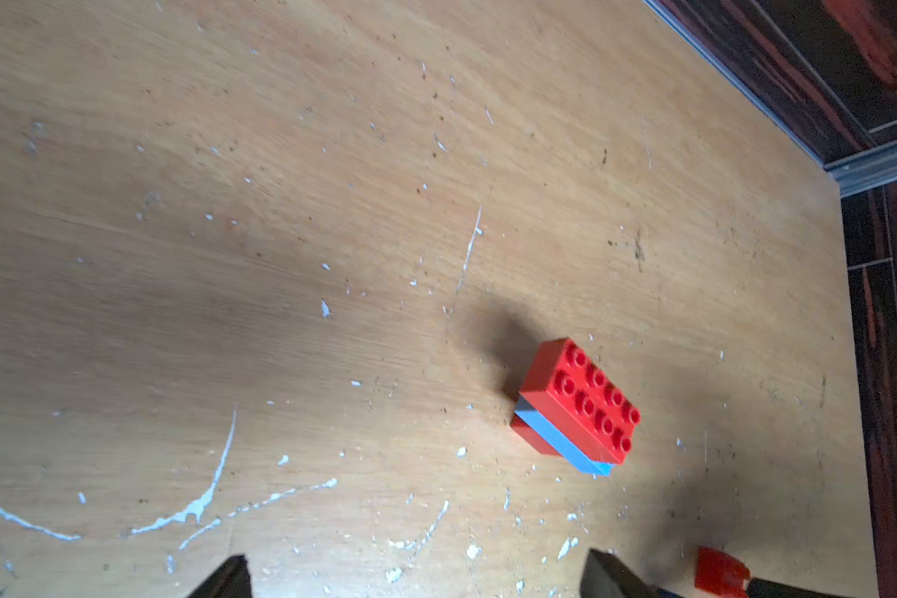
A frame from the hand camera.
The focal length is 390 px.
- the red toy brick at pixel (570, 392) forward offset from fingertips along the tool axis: 10.1 centimetres.
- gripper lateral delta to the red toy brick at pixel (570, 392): 7.8 centimetres to the right.
